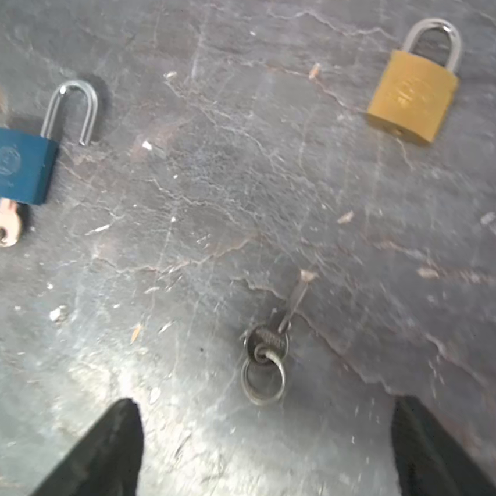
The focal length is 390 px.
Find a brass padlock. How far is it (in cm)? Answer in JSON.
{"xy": [417, 86], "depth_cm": 13.6}
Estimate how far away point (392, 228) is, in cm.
14.1
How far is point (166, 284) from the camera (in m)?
0.15
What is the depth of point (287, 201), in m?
0.15
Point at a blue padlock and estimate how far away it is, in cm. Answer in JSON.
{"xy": [18, 156], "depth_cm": 14.6}
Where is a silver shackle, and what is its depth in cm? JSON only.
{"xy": [72, 84], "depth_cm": 15.3}
